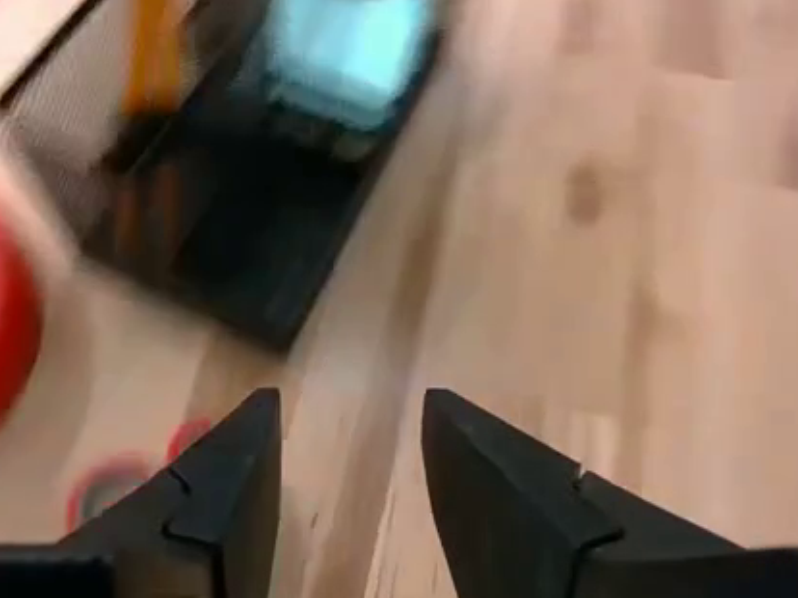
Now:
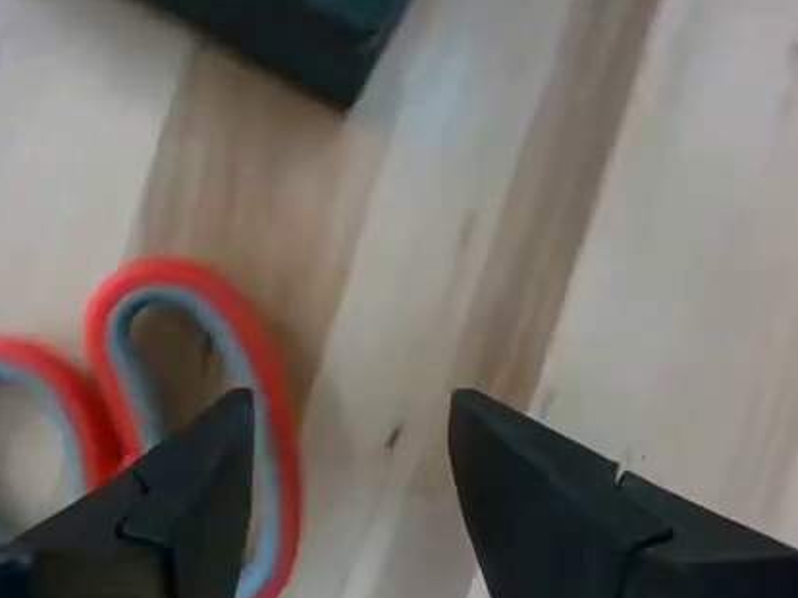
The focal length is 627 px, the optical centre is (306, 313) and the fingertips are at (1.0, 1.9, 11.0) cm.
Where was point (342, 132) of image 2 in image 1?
[283, 370]
